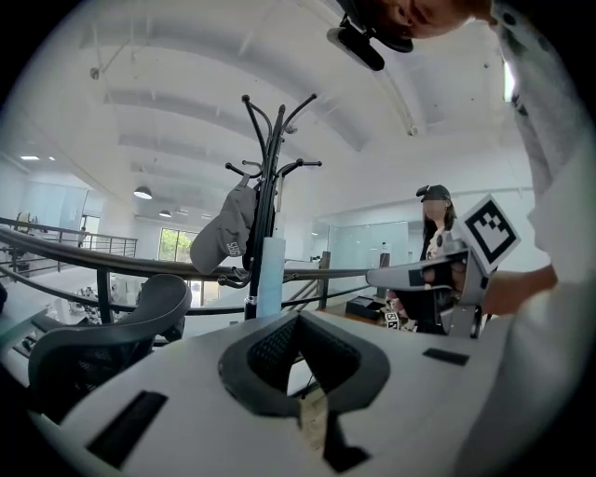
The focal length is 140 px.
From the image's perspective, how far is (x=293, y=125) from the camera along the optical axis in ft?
5.863

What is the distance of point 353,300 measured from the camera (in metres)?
1.007

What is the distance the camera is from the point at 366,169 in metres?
2.802

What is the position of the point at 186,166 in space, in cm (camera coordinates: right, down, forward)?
(-323.2, -212.6, 319.6)

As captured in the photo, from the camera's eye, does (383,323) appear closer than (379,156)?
Yes

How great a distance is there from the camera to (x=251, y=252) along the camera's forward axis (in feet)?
1.267

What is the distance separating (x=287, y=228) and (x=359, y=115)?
343.2cm

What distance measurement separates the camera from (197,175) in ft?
11.954

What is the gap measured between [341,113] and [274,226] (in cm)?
289.1

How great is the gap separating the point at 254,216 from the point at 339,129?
3.004 metres

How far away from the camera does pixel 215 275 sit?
61.8cm

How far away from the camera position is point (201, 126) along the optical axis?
226.4 centimetres

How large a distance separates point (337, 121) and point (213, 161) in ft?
10.899

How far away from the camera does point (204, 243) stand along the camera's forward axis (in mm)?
304

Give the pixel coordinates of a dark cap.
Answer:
[436, 193]

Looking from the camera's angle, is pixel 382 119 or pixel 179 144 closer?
pixel 382 119

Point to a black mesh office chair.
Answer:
[112,334]

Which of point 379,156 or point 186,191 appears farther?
point 186,191

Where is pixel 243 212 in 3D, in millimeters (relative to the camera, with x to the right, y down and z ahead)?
(-142, -69, 350)
